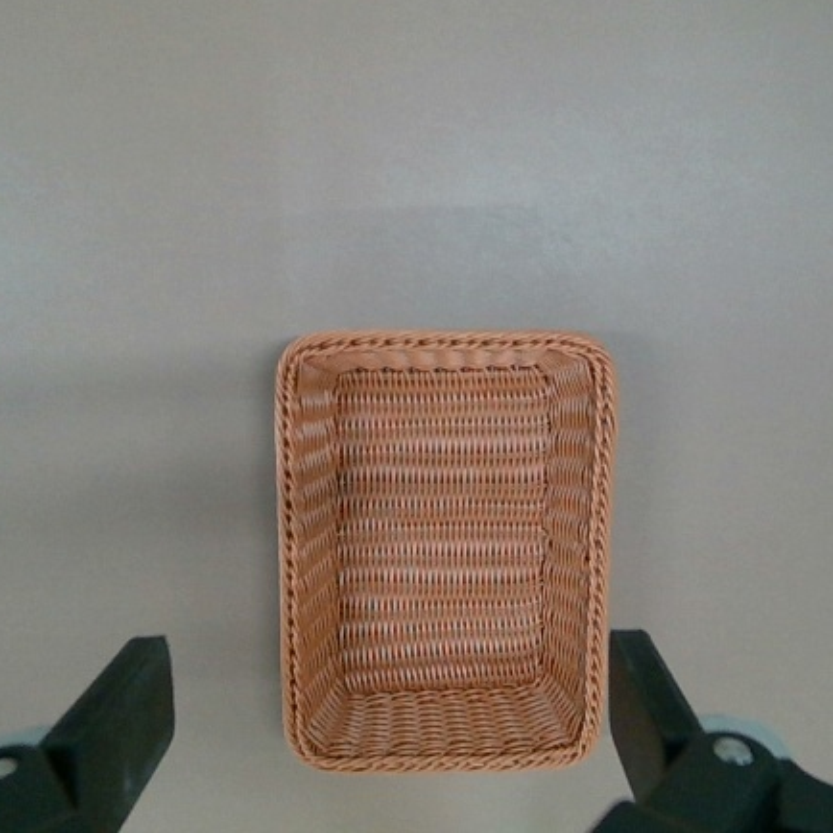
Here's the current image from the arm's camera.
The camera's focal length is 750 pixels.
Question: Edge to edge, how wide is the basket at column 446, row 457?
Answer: 0.240 m.

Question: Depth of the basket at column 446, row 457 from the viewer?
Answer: 0.591 m.

